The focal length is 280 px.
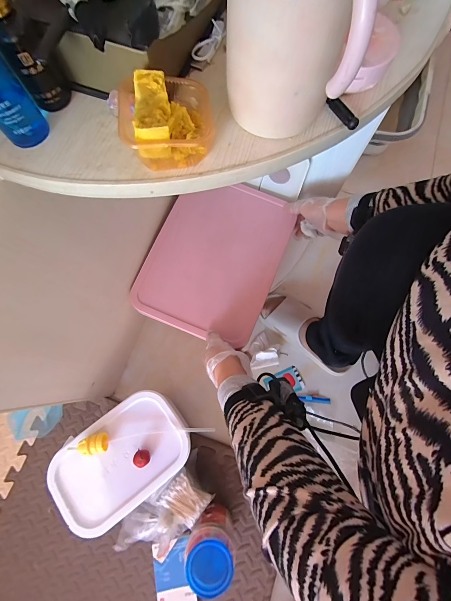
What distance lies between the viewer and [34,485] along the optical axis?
2.010ft

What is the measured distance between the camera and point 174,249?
61.7 cm

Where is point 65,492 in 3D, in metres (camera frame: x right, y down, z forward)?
(-0.289, 0.346, 0.499)

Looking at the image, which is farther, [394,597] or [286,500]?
[286,500]

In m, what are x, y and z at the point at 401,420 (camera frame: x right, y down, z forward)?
(0.127, 0.087, 0.200)

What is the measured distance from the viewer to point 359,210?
473 millimetres

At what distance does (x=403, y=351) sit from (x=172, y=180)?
0.23 m

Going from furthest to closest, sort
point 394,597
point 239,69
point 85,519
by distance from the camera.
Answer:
point 85,519 → point 239,69 → point 394,597

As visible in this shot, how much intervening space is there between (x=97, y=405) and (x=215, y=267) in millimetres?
431

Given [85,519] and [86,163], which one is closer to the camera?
[86,163]

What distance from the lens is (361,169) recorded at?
88.5 centimetres

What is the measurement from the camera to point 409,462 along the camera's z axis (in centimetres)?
17.8

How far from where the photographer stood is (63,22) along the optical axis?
0.20m

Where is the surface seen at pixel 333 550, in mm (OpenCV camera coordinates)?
(73, 171, 189)

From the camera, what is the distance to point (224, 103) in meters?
0.25

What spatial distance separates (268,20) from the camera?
0.16 m

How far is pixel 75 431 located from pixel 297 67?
75.9cm

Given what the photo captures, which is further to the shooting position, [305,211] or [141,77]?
[305,211]

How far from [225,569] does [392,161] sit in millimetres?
1107

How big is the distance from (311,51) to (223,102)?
9.8 centimetres

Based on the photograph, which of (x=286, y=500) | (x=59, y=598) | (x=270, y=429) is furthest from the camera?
(x=59, y=598)

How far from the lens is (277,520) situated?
0.745 feet

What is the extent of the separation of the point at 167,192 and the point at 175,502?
55.3 centimetres
